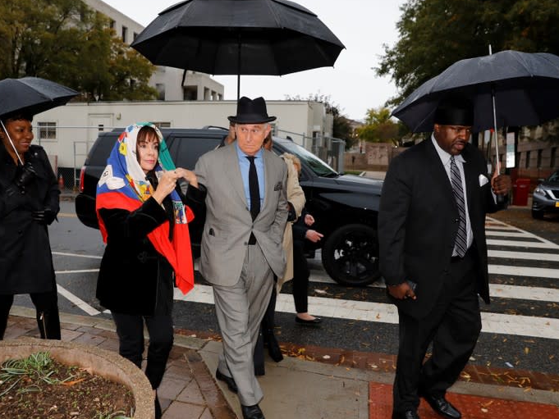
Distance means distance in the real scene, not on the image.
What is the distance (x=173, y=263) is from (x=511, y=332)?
152 inches

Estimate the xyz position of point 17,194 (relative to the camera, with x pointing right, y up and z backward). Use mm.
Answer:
(-1763, 100, -3145)

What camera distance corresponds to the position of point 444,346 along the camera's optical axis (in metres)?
3.07

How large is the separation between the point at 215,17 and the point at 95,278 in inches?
176

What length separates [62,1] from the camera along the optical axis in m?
30.4

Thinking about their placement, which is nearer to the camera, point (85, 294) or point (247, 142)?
point (247, 142)

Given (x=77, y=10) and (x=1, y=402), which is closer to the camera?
(x=1, y=402)

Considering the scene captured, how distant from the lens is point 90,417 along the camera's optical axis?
1.82 metres

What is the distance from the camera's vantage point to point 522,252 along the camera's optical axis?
30.1 feet

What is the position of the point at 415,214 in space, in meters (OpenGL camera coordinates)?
(0.82, -0.03, -2.88)

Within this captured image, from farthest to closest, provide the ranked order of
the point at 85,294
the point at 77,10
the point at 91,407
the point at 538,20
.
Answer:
1. the point at 77,10
2. the point at 538,20
3. the point at 85,294
4. the point at 91,407

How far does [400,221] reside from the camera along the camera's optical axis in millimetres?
2815

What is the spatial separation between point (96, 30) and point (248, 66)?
104 feet

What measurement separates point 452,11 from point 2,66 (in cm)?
2488

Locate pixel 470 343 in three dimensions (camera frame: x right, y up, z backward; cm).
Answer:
(121, -85, -303)

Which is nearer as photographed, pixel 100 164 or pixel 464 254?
pixel 464 254

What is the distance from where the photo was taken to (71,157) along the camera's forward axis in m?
23.0

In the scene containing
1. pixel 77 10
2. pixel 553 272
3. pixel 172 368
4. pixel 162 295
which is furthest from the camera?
pixel 77 10

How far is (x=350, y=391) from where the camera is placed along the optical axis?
341cm

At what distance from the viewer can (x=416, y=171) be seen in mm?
2857

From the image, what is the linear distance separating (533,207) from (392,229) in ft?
43.7

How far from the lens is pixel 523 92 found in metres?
3.46

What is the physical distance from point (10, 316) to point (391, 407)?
3.70 m
